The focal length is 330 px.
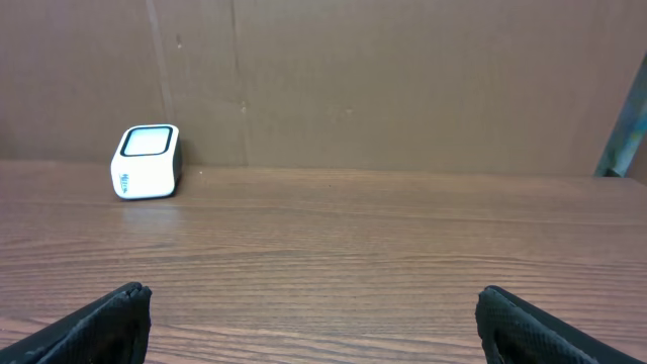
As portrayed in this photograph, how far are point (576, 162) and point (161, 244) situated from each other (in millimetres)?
715

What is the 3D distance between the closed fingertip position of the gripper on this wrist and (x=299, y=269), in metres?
0.289

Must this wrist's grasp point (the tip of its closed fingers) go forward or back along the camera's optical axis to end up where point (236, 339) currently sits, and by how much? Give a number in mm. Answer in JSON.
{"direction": "forward", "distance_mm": 197}

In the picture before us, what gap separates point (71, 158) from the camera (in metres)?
0.671

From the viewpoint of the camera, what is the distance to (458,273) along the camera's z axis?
0.370m

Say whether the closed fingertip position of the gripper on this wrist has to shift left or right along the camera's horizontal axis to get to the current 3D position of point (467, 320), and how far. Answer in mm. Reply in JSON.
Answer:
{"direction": "right", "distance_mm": 141}

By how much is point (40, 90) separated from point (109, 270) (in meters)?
0.466

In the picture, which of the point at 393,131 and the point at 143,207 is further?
the point at 393,131

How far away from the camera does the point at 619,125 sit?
57.0 cm

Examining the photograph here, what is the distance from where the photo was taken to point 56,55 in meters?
0.582

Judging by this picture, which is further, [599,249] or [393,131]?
[393,131]

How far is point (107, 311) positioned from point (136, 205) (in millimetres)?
489

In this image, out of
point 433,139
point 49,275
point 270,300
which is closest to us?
point 270,300

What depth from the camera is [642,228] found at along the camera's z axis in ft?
1.509

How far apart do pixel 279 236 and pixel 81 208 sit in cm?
31.5

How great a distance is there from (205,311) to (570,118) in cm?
65.2

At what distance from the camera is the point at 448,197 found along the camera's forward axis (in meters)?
0.534

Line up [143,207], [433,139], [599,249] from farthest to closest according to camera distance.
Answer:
[433,139], [143,207], [599,249]

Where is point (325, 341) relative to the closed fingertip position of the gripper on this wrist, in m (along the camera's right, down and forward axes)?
(0.004, 0.108, 0.195)

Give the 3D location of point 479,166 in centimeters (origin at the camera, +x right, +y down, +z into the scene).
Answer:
(30.2, -2.7, 62.1)

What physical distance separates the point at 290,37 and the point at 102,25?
1.062 feet

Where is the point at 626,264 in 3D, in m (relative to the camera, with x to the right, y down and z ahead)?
(0.366, 0.100, 0.389)

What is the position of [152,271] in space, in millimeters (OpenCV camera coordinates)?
(-191, 103, 370)

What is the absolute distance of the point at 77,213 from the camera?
1.573ft

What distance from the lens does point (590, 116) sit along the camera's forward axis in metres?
0.567

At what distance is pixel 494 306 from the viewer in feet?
0.286

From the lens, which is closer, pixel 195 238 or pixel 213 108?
pixel 195 238
